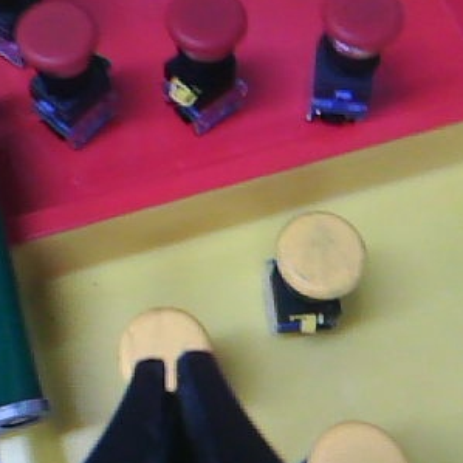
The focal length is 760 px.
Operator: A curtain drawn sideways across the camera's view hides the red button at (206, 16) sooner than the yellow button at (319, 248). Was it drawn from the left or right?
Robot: left
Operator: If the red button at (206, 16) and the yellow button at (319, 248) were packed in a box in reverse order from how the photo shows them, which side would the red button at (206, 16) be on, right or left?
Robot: right
